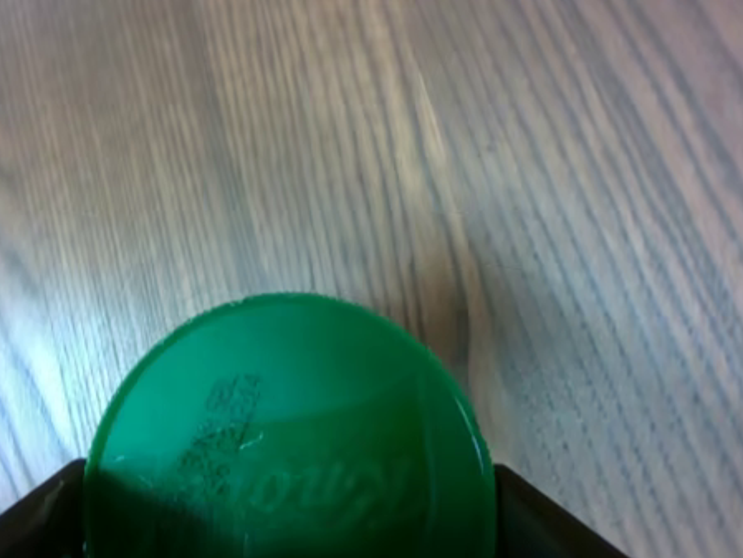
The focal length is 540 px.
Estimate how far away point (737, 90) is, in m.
0.168
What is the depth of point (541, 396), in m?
0.179
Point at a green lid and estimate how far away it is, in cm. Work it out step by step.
Pixel: (288, 471)
Edge pixels: (93, 444), (484, 444)
Span in pixels = 484 − 93 = 391 px
Physical span ≈ 5.6 cm
Depth = focal length × physical span / span in pixels = 540 × 5.6 / 391 = 7.7 cm
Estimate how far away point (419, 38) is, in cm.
18.8
